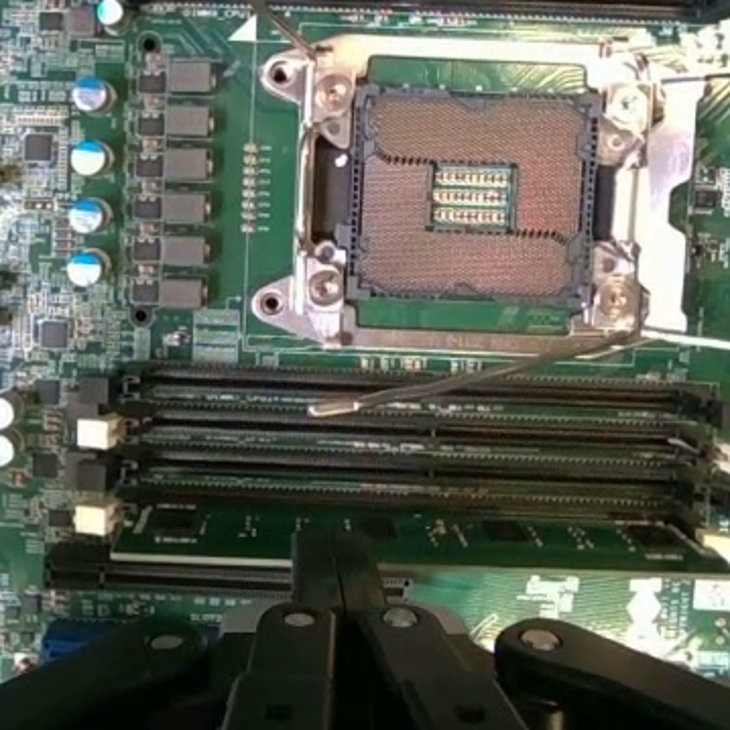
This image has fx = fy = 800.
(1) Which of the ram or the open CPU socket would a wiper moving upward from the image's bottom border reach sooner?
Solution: The ram
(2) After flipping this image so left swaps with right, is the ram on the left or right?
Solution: Left
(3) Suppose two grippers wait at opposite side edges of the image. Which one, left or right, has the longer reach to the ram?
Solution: Left
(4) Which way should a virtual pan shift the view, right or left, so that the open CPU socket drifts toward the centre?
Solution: Right
